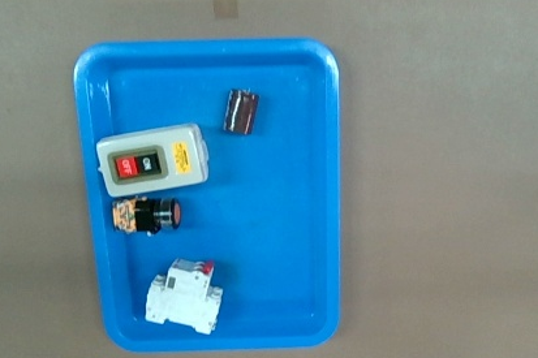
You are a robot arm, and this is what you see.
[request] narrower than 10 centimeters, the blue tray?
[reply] no
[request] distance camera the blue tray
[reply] 56.6 centimeters
